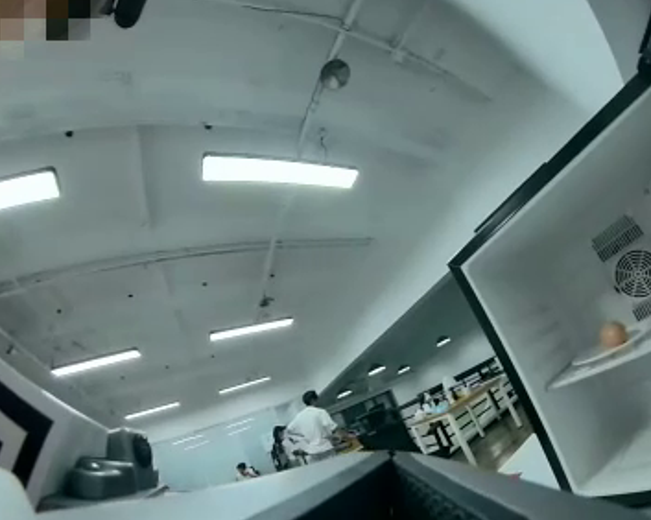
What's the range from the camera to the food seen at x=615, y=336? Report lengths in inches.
10.0 inches
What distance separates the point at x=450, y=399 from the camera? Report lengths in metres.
2.771 metres
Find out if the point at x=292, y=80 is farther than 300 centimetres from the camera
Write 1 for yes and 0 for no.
0
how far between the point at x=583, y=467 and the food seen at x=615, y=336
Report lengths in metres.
0.212 metres
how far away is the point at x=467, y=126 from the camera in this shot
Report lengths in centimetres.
259.8 centimetres
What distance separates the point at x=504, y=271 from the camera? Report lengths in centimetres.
43.1 centimetres
